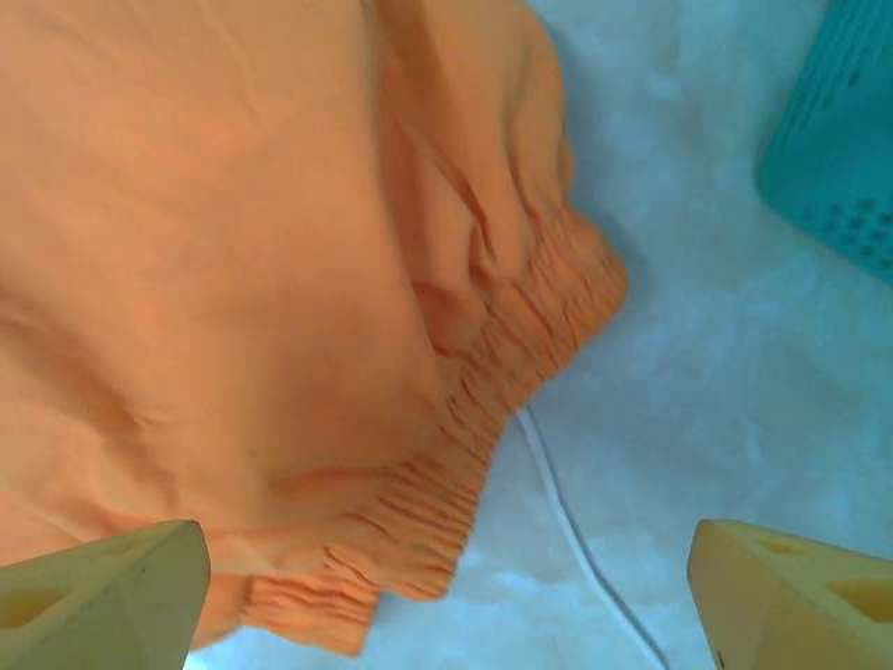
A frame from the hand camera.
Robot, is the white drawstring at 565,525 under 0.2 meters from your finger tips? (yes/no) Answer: Yes.
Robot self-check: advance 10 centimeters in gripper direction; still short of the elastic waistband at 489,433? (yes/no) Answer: No.
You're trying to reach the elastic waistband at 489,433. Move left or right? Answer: It's right for the elastic waistband at 489,433.
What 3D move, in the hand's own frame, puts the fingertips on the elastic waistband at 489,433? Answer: Move 0.014 meters right, 0.036 meters down and 0.085 meters forward.
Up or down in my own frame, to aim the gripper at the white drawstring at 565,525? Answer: In the gripper frame, the vertical direction toward the white drawstring at 565,525 is down.
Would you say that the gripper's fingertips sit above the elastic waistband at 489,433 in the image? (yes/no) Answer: No.
